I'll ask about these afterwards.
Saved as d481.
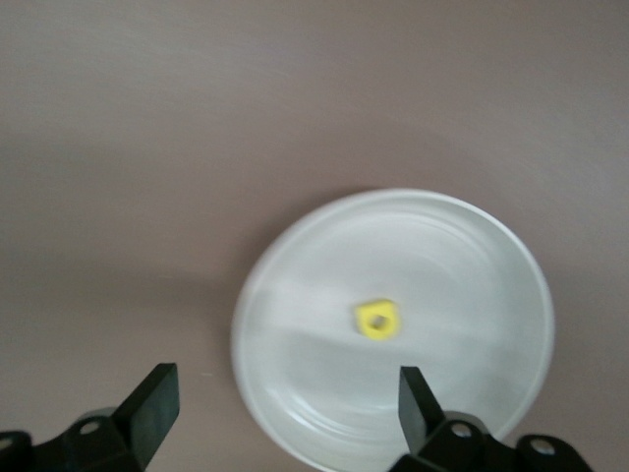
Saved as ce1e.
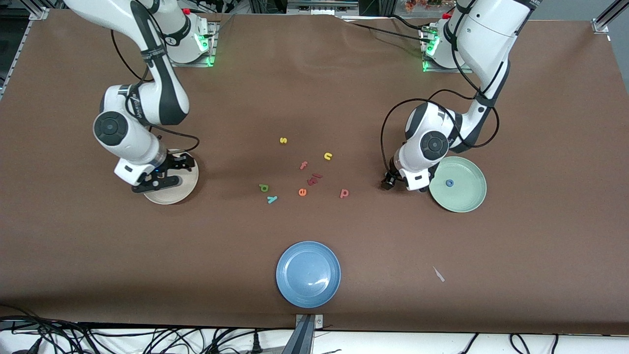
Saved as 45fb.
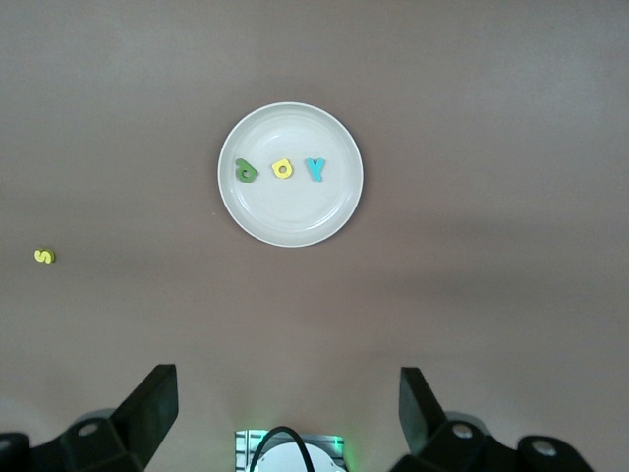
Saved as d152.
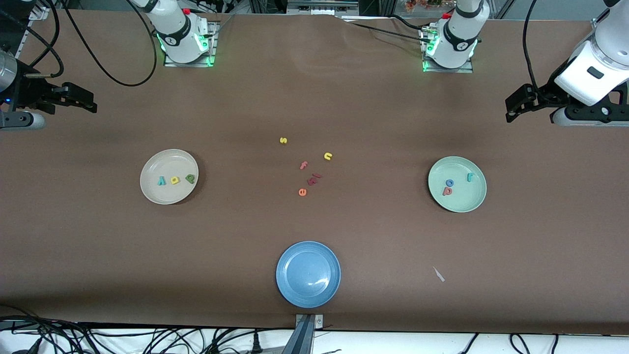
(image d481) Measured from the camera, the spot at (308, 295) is 24.5 cm away.
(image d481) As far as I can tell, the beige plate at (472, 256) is 24.1 cm from the camera.
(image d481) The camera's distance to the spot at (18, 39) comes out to 21.7 cm.
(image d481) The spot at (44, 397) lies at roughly 26.4 cm from the camera.
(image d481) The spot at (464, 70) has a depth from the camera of 22.7 cm.
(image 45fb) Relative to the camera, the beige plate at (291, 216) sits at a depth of 55.5 cm.
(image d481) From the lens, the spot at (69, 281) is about 24.7 cm away.
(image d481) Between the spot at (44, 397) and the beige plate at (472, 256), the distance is 30.8 cm.
